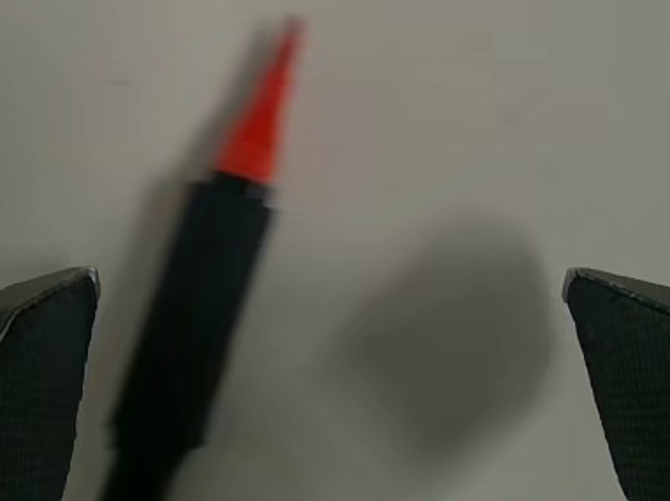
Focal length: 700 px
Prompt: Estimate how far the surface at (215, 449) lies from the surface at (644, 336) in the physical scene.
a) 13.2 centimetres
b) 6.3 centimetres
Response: b

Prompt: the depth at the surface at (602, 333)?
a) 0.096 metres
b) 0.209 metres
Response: a

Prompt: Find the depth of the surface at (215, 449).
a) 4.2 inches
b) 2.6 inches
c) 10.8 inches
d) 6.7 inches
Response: a

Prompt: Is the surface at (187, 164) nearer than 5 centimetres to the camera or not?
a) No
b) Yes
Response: a

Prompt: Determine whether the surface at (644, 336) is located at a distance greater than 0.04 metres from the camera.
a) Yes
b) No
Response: a

